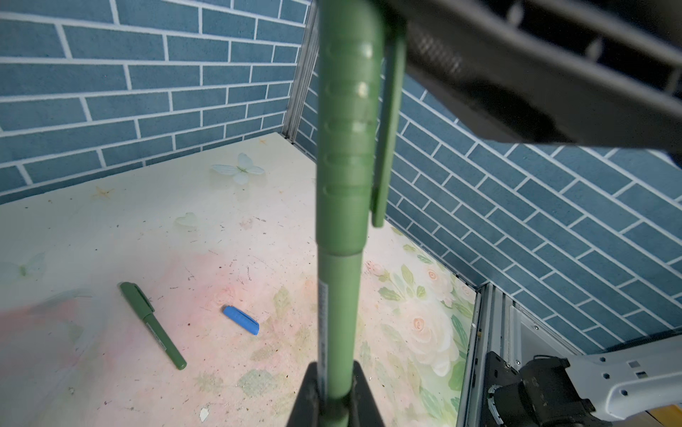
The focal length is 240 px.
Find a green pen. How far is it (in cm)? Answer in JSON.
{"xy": [133, 294], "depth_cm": 32.4}
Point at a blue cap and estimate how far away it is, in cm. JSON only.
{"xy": [242, 319], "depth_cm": 35.4}
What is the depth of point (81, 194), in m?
0.39
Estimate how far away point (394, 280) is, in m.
0.53
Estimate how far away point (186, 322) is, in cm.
33.3
